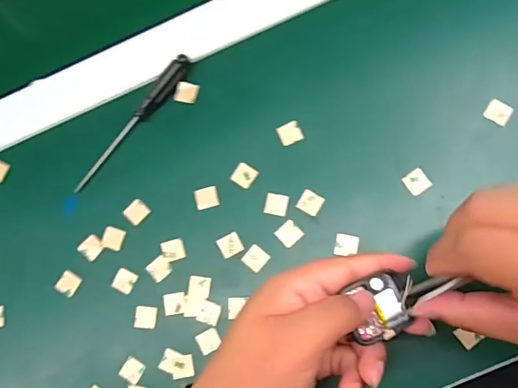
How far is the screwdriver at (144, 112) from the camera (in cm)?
34.6
